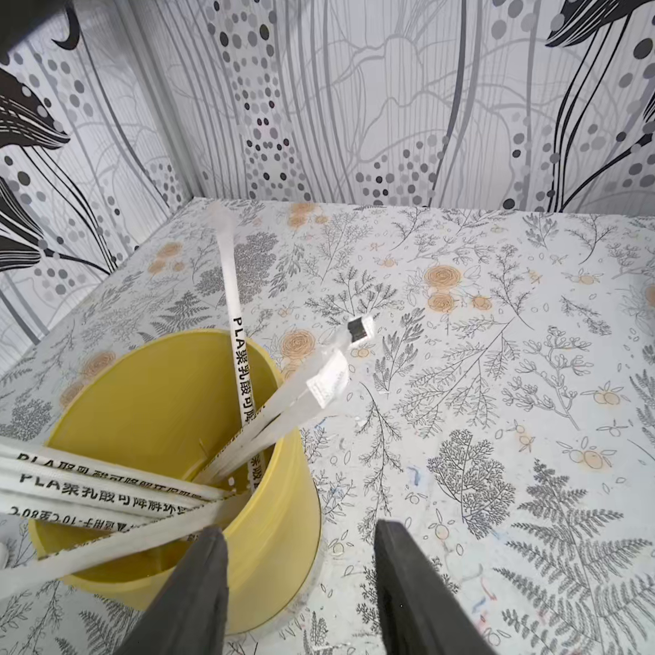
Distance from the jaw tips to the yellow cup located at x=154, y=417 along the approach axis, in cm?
About 11cm

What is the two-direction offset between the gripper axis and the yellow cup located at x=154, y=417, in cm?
Left 9cm and down 6cm

